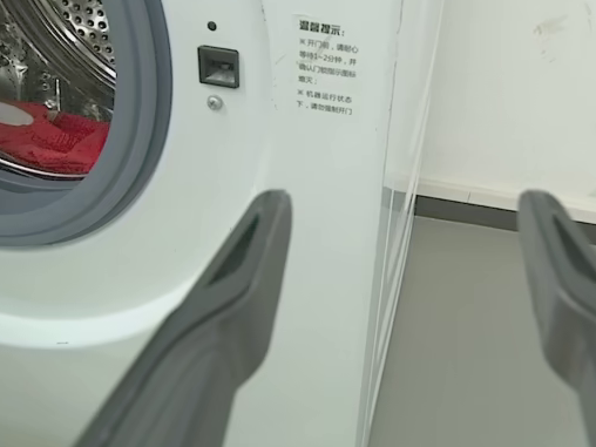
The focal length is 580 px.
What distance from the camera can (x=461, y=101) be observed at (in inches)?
34.85

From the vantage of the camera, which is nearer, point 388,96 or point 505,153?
point 388,96

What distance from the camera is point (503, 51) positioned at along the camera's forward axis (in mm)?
817

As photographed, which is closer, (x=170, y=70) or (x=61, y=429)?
(x=170, y=70)

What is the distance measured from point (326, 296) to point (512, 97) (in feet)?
2.035

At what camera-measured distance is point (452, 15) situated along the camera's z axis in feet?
2.613

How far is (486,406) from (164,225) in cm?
49.6

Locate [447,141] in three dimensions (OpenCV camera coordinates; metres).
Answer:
(0.247, -0.137, 0.933)

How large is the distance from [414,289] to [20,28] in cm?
64.1

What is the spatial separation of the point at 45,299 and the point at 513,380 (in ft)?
1.818

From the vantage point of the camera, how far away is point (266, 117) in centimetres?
32.2

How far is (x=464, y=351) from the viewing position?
0.780m

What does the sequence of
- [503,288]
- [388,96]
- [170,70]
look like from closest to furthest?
[388,96], [170,70], [503,288]

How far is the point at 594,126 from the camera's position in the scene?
0.835 meters

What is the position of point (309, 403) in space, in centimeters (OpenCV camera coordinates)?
(0.9, 13.2, 44.5)

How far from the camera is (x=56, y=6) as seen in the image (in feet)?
2.580

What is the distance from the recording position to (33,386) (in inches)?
20.80

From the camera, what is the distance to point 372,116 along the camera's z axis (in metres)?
0.293

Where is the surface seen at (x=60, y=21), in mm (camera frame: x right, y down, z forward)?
(-310, -267, 794)

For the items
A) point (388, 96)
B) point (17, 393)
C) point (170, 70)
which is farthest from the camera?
point (17, 393)

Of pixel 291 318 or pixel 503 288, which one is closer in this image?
pixel 291 318

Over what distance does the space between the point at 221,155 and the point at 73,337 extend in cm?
21.4

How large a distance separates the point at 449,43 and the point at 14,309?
2.095 feet
